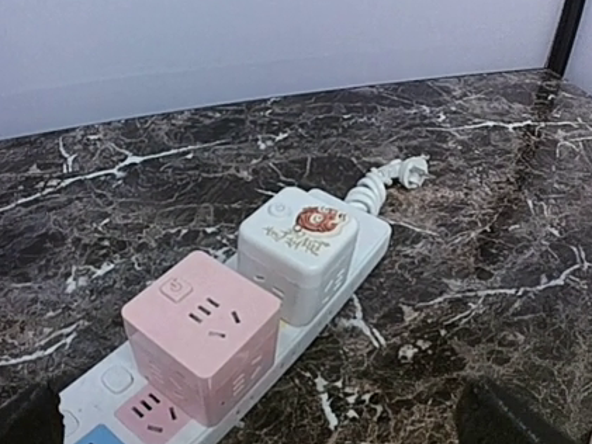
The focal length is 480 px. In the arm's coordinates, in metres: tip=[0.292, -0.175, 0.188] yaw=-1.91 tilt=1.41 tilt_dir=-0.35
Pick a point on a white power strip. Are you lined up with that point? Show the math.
White power strip: at (90, 401)
Spot straight below the gripper: below the image
Gap right in the image ≈ -0.087 m
Gap up in the image ≈ 0.076 m
Image right, in the arm's axes = (cos(yaw), sin(yaw)) = (cos(-1.91), sin(-1.91)) = (-0.333, -0.943)
Image up, in the arm's axes = (-sin(yaw), cos(yaw)) = (0.943, -0.333)
Move = gap right × image right + gap up × image up = -0.087 × (-0.333, -0.943) + 0.076 × (0.943, -0.333) = (0.101, 0.057) m
Target = tip + move = (0.292, -0.175) + (0.101, 0.057) = (0.393, -0.118) m
Length of the move = √(0.101² + 0.057²) = 0.116 m
Lined up (within 0.02 m)? 0.116 ≥ 0.02, so no
